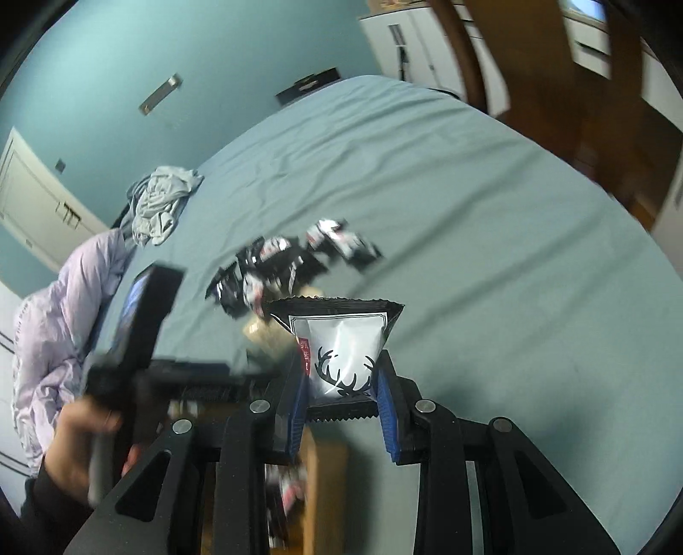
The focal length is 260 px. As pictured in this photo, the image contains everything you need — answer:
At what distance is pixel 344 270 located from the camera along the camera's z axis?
0.302 m

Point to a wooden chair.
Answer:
(555, 64)

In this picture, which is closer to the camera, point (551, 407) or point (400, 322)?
point (551, 407)

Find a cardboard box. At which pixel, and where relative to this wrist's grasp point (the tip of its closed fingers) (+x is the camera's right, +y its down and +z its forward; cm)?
(325, 483), offset (-1.3, 10.5, 2.6)

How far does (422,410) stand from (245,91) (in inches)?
71.81

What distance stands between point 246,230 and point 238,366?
237 millimetres

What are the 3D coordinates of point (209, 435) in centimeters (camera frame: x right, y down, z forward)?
(-4.0, 4.5, 6.5)

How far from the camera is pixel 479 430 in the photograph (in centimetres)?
6.6

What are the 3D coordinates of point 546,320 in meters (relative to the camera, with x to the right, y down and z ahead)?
(0.185, 0.028, 0.185)

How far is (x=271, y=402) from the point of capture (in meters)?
0.079

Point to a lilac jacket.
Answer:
(56, 333)

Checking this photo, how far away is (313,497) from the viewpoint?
0.138m

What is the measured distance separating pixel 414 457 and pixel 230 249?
16.73 inches

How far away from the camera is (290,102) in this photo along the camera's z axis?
129.7cm

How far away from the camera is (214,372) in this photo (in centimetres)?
16.3

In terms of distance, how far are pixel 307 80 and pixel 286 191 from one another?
1340mm

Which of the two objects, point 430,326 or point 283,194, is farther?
point 283,194

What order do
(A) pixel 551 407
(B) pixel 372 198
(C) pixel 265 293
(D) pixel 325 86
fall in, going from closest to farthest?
1. (A) pixel 551 407
2. (C) pixel 265 293
3. (B) pixel 372 198
4. (D) pixel 325 86

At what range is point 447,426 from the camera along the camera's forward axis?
0.216ft

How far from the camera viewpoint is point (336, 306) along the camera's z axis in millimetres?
110
